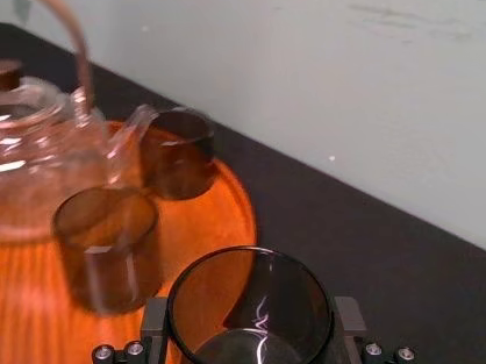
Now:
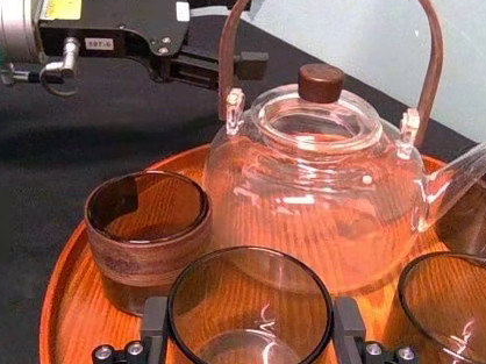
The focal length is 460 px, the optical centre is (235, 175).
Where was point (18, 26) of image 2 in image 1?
out of view
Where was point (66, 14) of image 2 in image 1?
out of view
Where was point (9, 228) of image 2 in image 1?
out of view
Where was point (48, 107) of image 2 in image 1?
out of view
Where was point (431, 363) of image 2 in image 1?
[74, 264]
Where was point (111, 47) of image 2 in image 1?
out of view
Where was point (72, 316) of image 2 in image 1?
out of view
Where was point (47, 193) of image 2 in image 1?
out of view
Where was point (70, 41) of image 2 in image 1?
out of view
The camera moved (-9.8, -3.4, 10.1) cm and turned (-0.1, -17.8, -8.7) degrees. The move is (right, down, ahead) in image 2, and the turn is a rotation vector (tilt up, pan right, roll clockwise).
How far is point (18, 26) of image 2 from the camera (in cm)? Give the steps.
In image 1: out of view, so can't triangulate
Estimated depth ≈ 29.4 cm
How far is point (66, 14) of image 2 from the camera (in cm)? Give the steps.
In image 1: out of view, so can't triangulate
Estimated depth ≈ 30.9 cm
